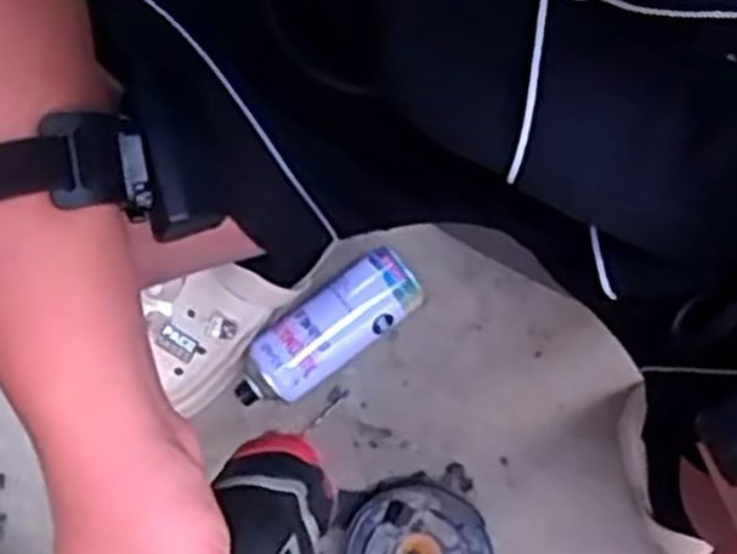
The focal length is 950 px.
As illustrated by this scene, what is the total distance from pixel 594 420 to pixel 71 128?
0.65 metres

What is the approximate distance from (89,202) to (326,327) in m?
0.50

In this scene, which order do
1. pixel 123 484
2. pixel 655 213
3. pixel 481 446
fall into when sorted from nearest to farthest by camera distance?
1. pixel 123 484
2. pixel 655 213
3. pixel 481 446

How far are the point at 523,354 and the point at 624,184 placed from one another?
0.53 metres

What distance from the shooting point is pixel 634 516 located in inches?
34.65

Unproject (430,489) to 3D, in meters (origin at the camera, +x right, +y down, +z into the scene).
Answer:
(0.056, 0.190, 0.858)

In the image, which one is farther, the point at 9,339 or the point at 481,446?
the point at 481,446

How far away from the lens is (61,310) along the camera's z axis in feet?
1.14

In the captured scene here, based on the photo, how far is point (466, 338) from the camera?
90.2cm

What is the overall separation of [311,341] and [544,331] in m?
0.22

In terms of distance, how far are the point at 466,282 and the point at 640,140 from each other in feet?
1.80

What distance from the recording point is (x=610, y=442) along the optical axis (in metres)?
0.89

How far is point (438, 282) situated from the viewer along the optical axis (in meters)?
0.91

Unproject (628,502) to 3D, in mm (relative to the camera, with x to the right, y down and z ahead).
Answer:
(239, 207, 880)

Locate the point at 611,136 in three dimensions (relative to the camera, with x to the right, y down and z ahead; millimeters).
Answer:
(93, -54, 364)

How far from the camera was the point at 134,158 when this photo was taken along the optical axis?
1.283ft

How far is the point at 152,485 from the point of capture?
1.115 ft

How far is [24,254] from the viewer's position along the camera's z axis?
341mm

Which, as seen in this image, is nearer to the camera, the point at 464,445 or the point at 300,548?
the point at 300,548

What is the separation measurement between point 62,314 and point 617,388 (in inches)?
25.52

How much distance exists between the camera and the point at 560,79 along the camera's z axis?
353 mm

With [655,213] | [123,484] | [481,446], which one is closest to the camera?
[123,484]
